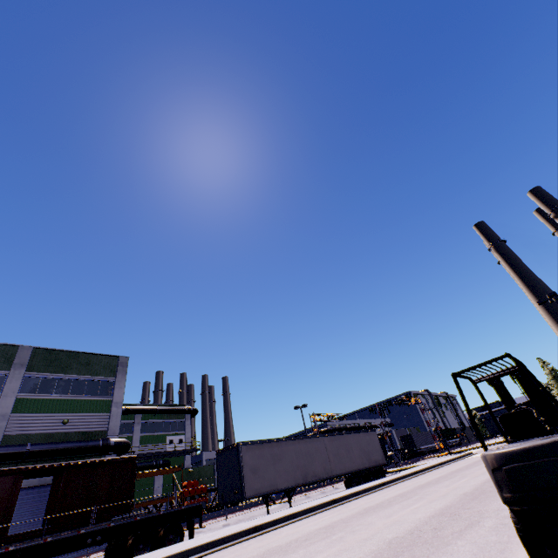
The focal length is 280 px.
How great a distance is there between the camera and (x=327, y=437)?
21.6 meters

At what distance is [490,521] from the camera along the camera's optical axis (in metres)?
5.40

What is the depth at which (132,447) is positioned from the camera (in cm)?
3916

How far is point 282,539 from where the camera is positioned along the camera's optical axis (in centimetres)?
859

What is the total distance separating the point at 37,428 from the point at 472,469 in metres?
30.8

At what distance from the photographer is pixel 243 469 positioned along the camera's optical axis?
16.0 metres

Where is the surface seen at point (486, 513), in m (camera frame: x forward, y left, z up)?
(6.01, -4.46, -5.06)

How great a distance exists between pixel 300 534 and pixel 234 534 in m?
3.01

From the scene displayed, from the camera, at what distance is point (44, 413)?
23.0m

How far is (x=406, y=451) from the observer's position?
5331 cm

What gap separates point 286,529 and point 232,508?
751 inches

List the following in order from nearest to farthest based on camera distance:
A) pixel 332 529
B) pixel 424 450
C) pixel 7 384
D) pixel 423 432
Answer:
pixel 332 529 < pixel 7 384 < pixel 424 450 < pixel 423 432

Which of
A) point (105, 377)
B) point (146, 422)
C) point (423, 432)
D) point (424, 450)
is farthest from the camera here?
point (423, 432)

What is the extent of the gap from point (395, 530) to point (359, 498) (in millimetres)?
9912

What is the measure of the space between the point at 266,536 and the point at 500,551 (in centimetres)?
850

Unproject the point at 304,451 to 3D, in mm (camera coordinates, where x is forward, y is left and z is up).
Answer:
(19500, -1798, -12035)

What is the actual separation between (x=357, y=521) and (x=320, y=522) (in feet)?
6.89

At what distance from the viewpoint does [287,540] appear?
8266 millimetres

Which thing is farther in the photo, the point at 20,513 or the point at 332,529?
the point at 20,513

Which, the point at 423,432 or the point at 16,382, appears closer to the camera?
the point at 16,382

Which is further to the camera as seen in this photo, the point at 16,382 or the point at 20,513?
the point at 16,382

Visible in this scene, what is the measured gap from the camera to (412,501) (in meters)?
9.67

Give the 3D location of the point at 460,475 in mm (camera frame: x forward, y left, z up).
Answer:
(13828, -9010, -9745)
